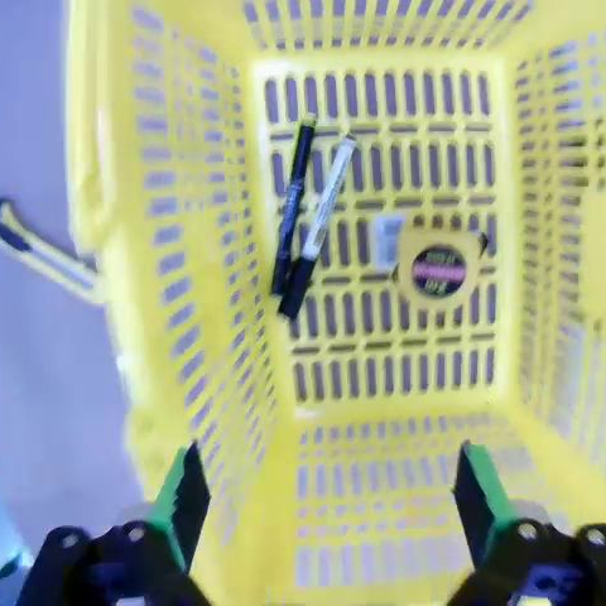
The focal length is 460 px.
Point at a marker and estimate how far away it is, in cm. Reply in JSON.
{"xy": [304, 265], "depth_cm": 31.9}
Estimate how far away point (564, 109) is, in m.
0.23
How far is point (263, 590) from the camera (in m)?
0.21
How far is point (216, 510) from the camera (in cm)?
20.0
